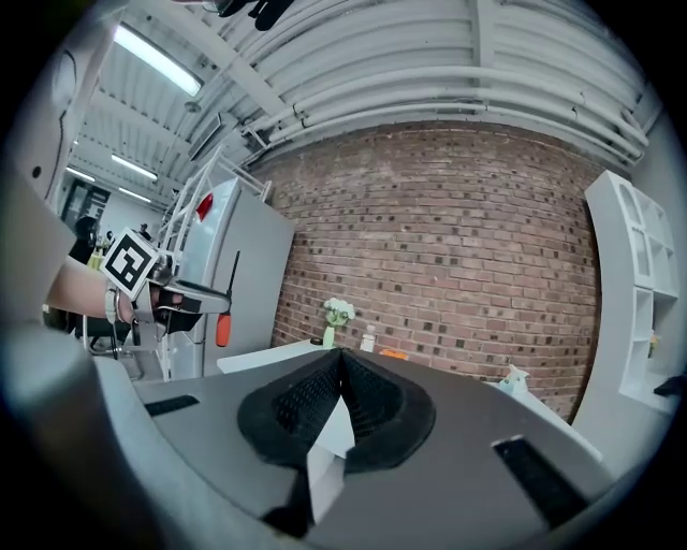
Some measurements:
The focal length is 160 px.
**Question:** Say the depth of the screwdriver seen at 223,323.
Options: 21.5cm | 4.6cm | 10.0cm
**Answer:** 21.5cm

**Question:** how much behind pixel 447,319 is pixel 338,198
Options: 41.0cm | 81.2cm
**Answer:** 41.0cm

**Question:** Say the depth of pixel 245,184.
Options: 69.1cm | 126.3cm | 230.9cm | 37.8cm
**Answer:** 126.3cm

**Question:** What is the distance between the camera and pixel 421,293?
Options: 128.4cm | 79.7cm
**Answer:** 79.7cm

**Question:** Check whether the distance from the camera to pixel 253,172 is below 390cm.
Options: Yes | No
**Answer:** Yes

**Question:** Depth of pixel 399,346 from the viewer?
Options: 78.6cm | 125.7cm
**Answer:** 78.6cm

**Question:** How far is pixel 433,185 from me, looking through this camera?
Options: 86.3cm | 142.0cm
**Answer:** 86.3cm

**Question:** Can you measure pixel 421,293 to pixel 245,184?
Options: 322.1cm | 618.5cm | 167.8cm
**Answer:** 167.8cm

